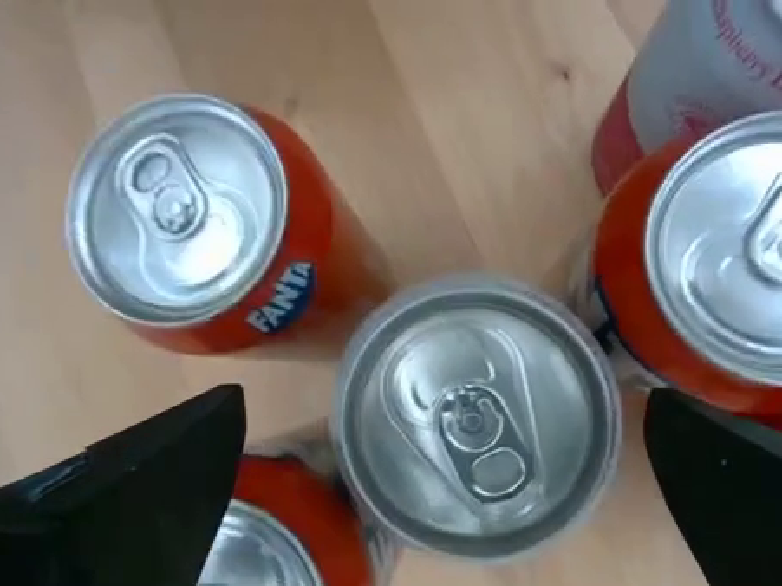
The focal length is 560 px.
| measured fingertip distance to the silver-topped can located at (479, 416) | 0.010 m |
